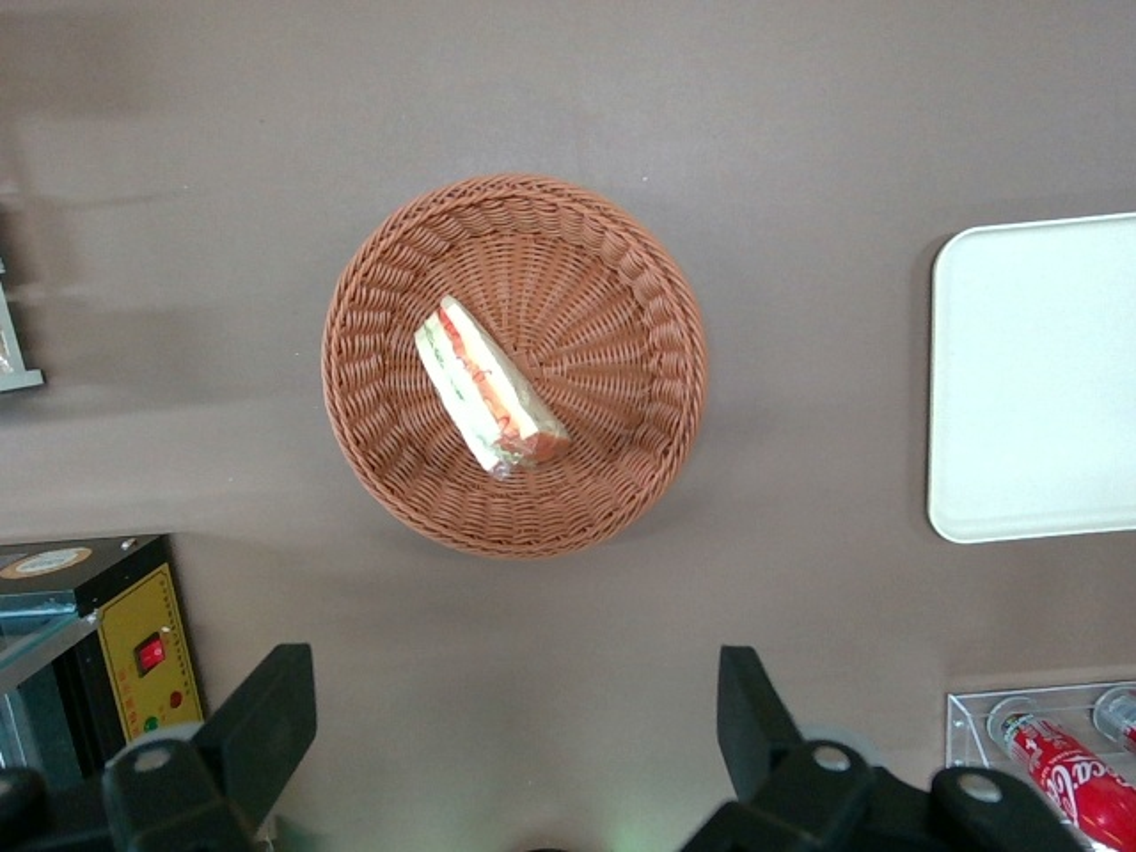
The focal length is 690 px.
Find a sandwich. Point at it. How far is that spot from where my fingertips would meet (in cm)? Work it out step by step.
Where the fingertips would meet: at (521, 655), depth ≈ 16.3 cm
Sandwich: at (490, 386), depth ≈ 48.3 cm
Ahead = object depth - fingertip depth = 48.3 - 16.3 = 32.0 cm
Right of the fingertips ≈ -4.5 cm
Down from the fingertips ≈ -8.7 cm
Total distance = √(ahead² + right² + down²) = √(32.0² + (-4.5)² + (-8.7)²) = 33.5 cm
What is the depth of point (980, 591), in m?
0.613
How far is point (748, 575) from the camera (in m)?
0.613
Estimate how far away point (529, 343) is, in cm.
55.6
